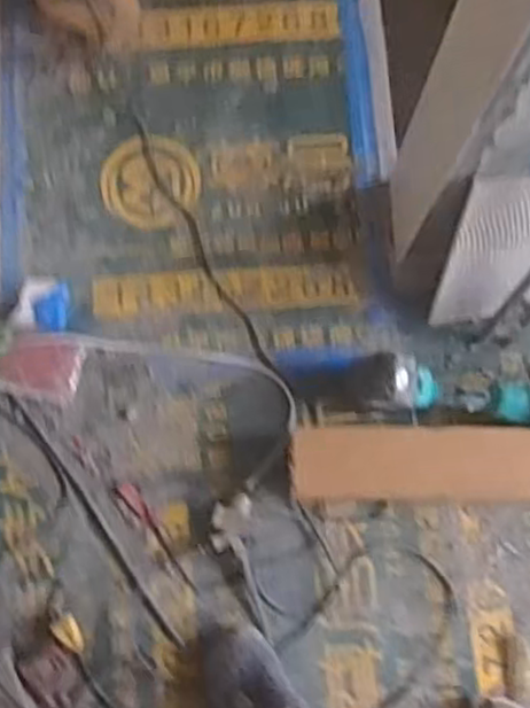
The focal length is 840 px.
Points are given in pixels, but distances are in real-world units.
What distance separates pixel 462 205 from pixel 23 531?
81.7 centimetres

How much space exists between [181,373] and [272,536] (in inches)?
11.76

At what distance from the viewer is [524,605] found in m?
1.293

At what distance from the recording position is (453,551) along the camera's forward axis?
1.307 metres

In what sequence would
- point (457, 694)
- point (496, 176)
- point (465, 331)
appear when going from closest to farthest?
point (496, 176) < point (457, 694) < point (465, 331)

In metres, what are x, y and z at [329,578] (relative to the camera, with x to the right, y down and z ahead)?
(0.101, 0.349, 1.293)

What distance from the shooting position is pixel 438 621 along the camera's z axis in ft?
4.209

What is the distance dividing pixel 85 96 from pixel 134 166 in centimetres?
16.4

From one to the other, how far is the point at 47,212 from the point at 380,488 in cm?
71.6

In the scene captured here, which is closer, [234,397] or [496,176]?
[496,176]

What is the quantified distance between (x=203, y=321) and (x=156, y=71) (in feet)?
1.513

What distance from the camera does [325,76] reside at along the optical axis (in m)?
1.486

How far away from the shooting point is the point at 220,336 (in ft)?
4.496

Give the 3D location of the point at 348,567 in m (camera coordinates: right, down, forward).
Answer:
(0.129, 0.332, 1.298)

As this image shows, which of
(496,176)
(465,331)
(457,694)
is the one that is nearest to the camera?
(496,176)

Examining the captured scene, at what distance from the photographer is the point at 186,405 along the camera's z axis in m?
1.351

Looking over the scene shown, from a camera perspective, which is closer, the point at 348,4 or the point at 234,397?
the point at 234,397

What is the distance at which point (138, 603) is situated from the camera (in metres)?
1.266

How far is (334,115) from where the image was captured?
1464 mm

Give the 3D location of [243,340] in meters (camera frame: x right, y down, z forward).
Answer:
(-0.035, -0.022, 1.369)

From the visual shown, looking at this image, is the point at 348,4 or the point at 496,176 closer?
the point at 496,176

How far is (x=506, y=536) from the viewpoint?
1.312m

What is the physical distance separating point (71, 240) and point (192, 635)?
66.9 cm
